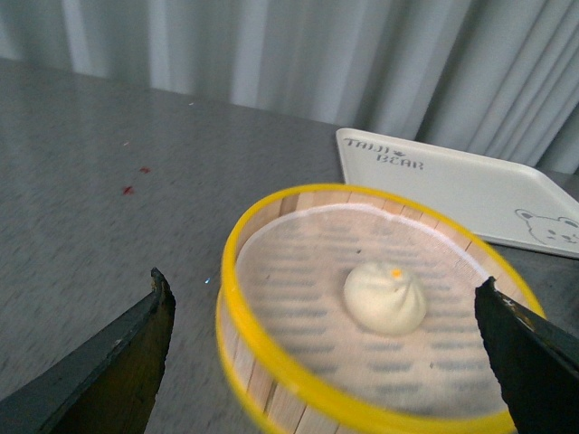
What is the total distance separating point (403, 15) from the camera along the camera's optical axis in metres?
0.575

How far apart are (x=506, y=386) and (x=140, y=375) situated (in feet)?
0.284

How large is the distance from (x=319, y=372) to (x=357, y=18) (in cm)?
55.1

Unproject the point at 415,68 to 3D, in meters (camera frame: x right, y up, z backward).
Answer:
(0.211, 0.257, -0.598)

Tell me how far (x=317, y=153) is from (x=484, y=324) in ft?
1.579

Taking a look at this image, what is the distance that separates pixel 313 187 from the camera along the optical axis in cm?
31.0

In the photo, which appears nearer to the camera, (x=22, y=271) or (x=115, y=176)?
(x=22, y=271)

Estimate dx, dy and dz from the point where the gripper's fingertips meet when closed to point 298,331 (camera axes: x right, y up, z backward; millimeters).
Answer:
(-3, -48, -129)

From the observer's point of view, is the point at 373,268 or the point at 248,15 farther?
the point at 248,15

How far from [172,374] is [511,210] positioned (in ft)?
1.672

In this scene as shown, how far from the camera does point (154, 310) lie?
84mm

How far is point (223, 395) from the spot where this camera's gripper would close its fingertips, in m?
0.148

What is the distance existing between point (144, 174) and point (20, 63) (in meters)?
0.451

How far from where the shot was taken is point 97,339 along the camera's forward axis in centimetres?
7.4

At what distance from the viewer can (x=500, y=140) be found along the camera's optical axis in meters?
0.660

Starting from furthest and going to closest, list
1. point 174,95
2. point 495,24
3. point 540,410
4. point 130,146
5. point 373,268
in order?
point 174,95, point 495,24, point 130,146, point 373,268, point 540,410

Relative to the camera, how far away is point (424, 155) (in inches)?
25.44

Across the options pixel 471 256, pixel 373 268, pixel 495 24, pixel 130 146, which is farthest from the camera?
pixel 495 24

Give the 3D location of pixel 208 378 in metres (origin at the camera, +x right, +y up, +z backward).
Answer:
(-0.050, -0.096, -0.222)

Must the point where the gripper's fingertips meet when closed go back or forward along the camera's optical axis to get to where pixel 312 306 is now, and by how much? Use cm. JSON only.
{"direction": "forward", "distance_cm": 14.9}

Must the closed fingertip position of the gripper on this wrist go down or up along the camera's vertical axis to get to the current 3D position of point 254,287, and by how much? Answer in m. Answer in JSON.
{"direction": "down", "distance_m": 0.023}

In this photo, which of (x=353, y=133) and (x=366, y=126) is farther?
(x=366, y=126)

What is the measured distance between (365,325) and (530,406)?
16.4cm

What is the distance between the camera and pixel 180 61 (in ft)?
2.020

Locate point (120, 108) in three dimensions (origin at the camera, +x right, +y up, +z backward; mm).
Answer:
(-259, 175, -552)

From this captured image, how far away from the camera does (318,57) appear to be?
0.618m

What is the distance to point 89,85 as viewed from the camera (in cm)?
61.3
